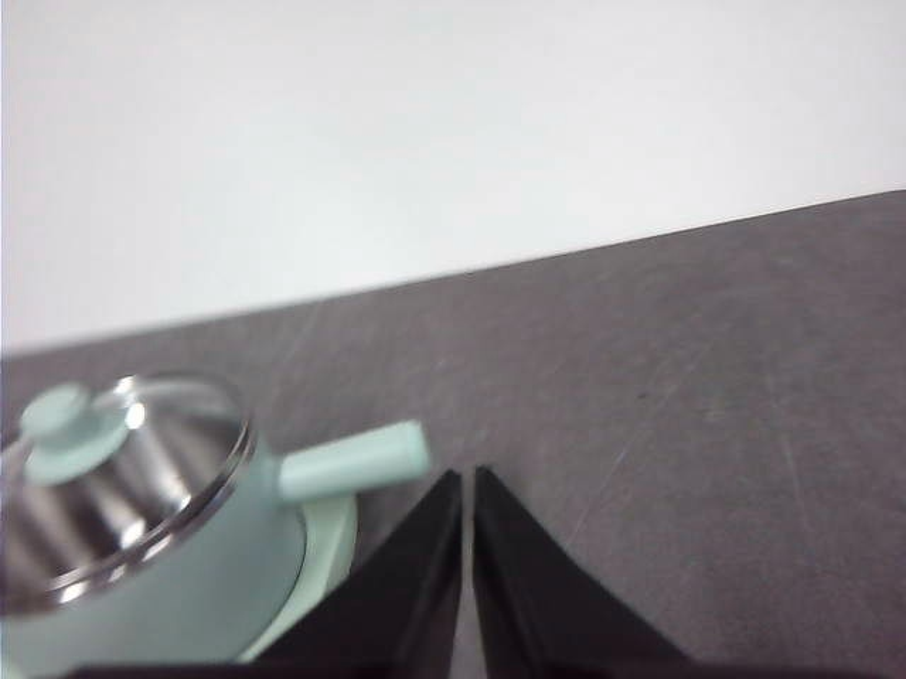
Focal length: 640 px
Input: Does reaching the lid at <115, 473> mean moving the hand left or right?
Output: left
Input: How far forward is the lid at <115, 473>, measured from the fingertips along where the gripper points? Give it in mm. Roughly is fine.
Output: about 160 mm
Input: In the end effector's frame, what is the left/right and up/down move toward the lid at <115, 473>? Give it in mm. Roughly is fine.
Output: left 168 mm, down 100 mm
